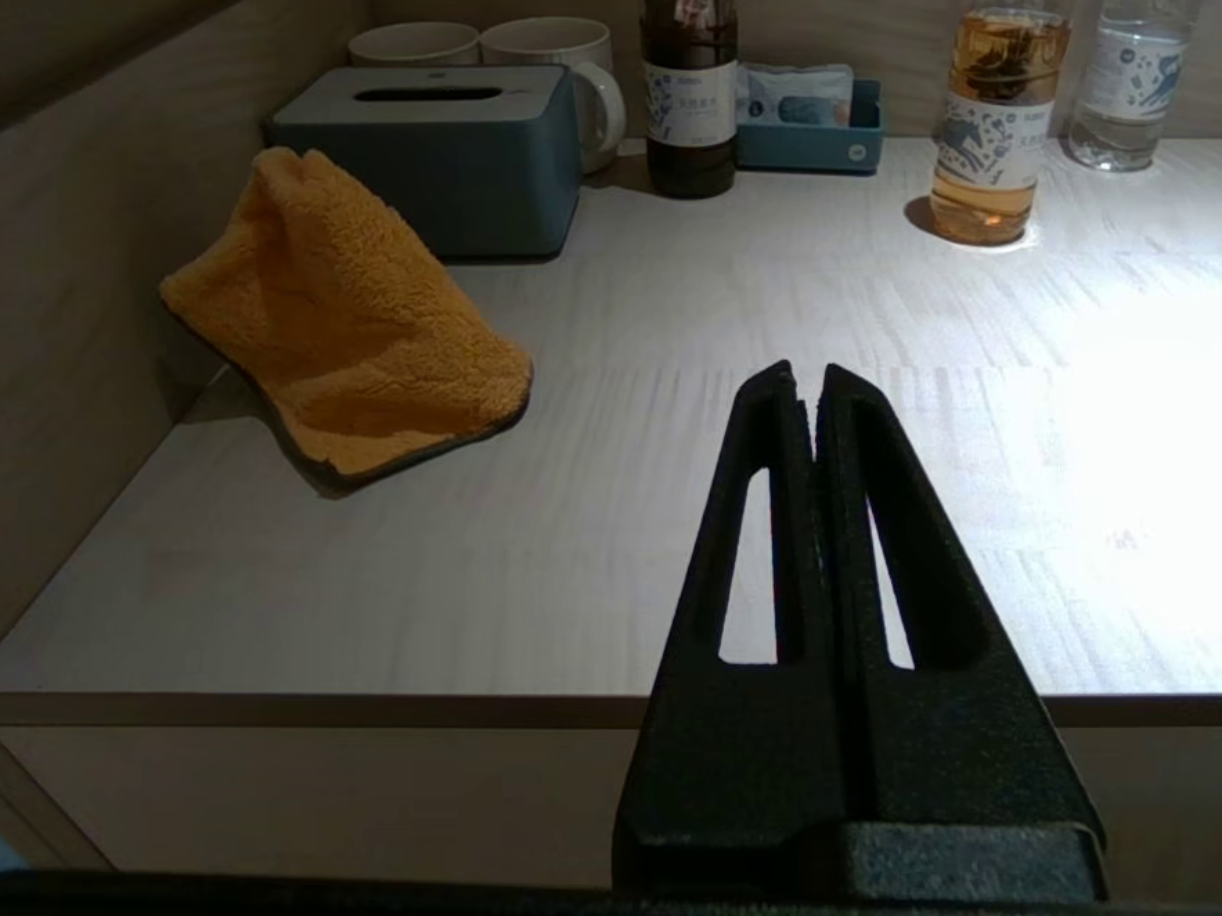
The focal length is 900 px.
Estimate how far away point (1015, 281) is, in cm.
53.8
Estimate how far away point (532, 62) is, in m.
0.587
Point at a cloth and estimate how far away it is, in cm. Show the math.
Position in the image: (346, 312)
Edges: (234, 210), (451, 448)
Size in pixels = sqrt((451 - 234)^2 + (448 - 210)^2) = 322 px
Real size: about 14.6 cm
Distance from the camera = focal length * real size / size in pixels = 900 * 14.6 / 322 = 40.8 cm
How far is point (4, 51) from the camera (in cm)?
34.9
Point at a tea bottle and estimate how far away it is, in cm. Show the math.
Position in the image: (998, 101)
Edges: (949, 66), (1056, 89)
Size in pixels = sqrt((1056 - 949)^2 + (89 - 66)^2) = 109 px
Real size: about 6.3 cm
Distance from the camera = focal length * real size / size in pixels = 900 * 6.3 / 109 = 52.0 cm
